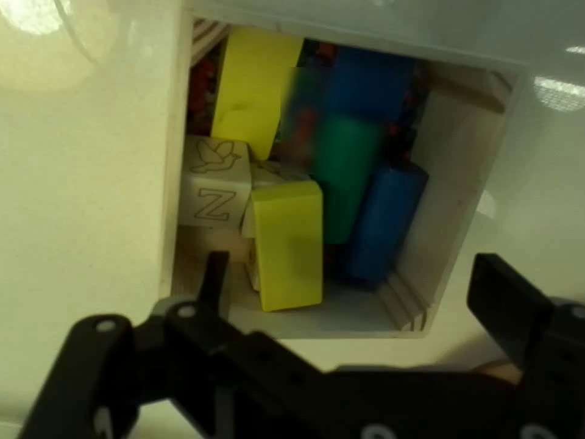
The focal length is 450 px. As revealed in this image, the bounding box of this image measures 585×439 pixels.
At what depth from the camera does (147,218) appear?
0.223m

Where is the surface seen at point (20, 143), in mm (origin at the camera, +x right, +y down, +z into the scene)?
(-121, -34, 192)

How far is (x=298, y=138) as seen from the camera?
0.219 m

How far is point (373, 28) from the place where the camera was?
0.694ft

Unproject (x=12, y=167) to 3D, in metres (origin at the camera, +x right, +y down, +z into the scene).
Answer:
(-0.127, -0.024, 0.196)

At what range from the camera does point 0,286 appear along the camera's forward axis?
219 millimetres

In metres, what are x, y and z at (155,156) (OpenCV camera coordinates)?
(-0.066, -0.030, 0.210)

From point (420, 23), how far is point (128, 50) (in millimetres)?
135

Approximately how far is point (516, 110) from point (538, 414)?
21.4 cm

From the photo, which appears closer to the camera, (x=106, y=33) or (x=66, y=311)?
(x=106, y=33)

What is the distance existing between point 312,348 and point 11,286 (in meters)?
0.180

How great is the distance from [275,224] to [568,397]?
0.411 feet

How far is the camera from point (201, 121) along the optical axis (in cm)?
20.5

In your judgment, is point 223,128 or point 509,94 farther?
point 223,128

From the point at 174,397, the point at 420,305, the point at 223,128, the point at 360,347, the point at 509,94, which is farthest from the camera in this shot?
the point at 360,347

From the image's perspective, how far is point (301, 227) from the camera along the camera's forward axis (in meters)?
0.193

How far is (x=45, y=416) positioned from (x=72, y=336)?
0.080ft

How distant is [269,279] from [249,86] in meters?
0.085

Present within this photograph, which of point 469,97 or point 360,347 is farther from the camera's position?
point 360,347

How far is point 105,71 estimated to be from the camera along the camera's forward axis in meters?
0.188

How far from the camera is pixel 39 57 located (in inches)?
7.07

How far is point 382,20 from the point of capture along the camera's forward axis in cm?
21.1

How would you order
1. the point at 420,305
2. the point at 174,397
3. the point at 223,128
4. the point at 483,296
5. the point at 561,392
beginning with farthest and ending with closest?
1. the point at 420,305
2. the point at 223,128
3. the point at 483,296
4. the point at 174,397
5. the point at 561,392
